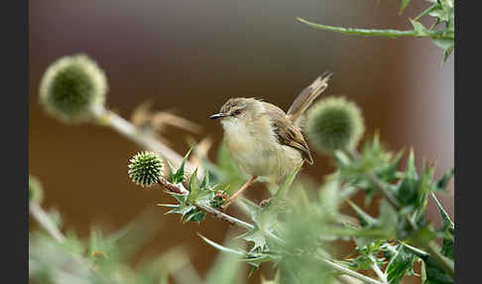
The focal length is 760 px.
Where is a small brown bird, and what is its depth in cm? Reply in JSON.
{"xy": [268, 134], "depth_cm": 42.1}
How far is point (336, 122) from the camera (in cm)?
31.4
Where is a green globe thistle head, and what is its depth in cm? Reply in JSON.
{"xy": [72, 88], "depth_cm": 49.0}
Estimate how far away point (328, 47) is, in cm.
65.6
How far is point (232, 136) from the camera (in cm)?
43.0
